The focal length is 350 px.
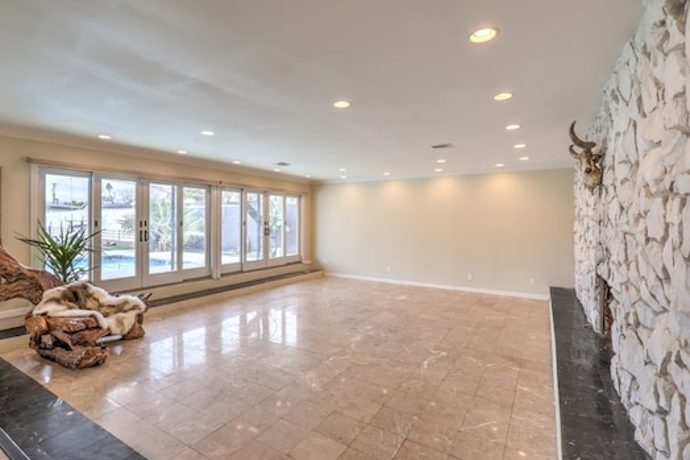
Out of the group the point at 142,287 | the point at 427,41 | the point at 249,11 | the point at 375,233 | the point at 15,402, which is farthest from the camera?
the point at 375,233

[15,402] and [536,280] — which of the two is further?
[536,280]

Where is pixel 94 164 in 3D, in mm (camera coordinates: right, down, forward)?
(-3741, -979, 4909)

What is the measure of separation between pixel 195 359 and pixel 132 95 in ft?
8.97

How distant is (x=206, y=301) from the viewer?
621 centimetres

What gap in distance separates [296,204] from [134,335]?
568 cm

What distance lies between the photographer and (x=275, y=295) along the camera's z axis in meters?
6.95

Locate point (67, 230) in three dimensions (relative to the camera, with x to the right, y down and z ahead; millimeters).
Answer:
(-3943, -1, 4669)

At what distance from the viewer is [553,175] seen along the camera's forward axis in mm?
6778

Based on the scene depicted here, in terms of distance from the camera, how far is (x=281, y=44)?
2.11 meters

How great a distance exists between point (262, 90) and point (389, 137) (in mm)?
2098

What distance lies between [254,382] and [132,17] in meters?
2.98

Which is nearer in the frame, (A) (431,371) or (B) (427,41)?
(B) (427,41)

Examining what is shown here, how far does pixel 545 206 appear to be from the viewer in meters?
6.85

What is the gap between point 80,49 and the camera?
2112 mm

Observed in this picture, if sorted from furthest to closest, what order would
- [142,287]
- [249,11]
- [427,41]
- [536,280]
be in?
[536,280]
[142,287]
[427,41]
[249,11]

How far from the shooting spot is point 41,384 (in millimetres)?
2983

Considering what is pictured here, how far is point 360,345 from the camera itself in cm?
427

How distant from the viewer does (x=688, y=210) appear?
137 cm

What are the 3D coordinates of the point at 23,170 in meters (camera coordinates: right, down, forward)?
(-4.15, -0.76, 4.19)

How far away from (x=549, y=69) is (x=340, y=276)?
732 centimetres

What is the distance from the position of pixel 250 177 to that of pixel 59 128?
12.9 ft

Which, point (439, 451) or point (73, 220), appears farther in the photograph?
point (73, 220)
